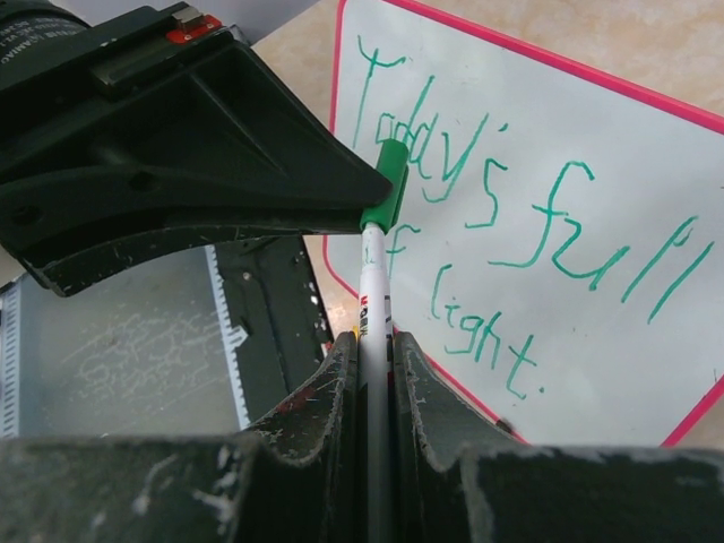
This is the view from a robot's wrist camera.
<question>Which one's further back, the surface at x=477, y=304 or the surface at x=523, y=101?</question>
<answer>the surface at x=477, y=304</answer>
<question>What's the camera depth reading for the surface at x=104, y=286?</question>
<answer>approx. 71.1 cm</answer>
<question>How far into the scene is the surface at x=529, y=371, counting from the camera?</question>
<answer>approx. 35.6 cm</answer>
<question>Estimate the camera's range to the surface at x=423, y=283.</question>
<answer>approx. 41.4 cm</answer>
